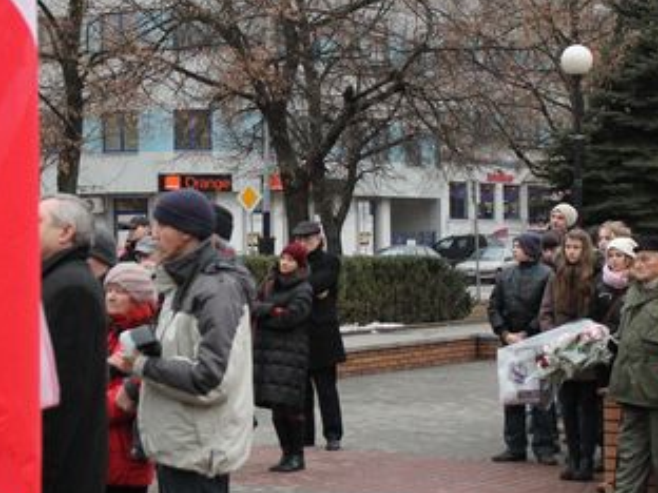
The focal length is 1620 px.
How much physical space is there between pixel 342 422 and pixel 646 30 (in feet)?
51.3

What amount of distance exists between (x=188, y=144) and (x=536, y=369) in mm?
51158

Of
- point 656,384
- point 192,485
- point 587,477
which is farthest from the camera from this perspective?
point 587,477

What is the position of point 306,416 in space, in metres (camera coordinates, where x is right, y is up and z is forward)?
(-0.19, -1.45, 13.96)

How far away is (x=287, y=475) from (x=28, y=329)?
8.92 metres

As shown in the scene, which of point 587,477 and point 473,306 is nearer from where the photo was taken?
point 587,477

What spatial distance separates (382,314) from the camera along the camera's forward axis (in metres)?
28.7

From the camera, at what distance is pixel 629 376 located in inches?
400

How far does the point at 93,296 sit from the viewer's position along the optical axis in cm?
539

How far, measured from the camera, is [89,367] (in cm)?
539

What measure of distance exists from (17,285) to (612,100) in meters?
25.4

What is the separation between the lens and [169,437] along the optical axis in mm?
6166

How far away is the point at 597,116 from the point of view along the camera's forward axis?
28.4 m

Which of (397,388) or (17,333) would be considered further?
(397,388)

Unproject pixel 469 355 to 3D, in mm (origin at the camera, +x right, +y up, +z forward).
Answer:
(2002, -1556, 23600)

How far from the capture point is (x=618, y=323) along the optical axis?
11.5m

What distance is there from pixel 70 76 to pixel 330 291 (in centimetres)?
1217

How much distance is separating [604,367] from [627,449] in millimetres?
1684

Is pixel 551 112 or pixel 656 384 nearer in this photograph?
pixel 656 384

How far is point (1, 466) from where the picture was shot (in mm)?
3645

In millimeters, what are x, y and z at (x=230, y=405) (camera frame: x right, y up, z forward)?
(-378, -614, 6258)

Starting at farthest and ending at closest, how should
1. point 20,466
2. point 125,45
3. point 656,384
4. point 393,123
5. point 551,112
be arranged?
1. point 551,112
2. point 393,123
3. point 125,45
4. point 656,384
5. point 20,466

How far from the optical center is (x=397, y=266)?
28909 mm
